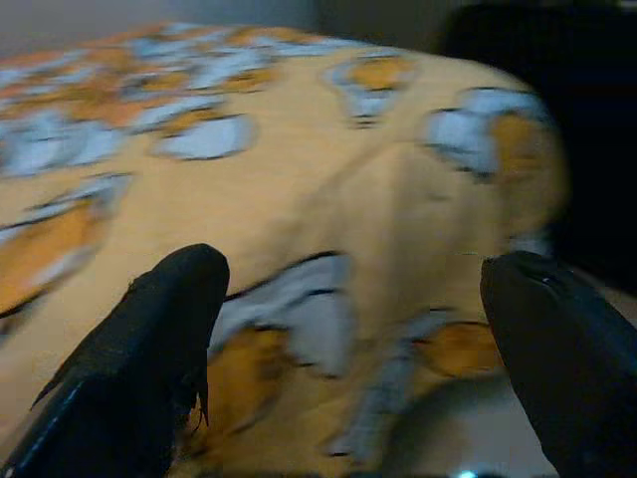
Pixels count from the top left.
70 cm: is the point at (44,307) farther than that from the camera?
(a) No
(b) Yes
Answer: (a)
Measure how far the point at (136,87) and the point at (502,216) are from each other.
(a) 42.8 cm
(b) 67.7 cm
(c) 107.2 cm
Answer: (b)
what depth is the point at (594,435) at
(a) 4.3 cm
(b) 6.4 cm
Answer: (b)
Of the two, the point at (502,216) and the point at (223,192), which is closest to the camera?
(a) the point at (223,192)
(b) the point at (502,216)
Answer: (a)
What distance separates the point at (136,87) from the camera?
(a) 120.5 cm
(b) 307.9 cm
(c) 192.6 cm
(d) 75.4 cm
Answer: (d)
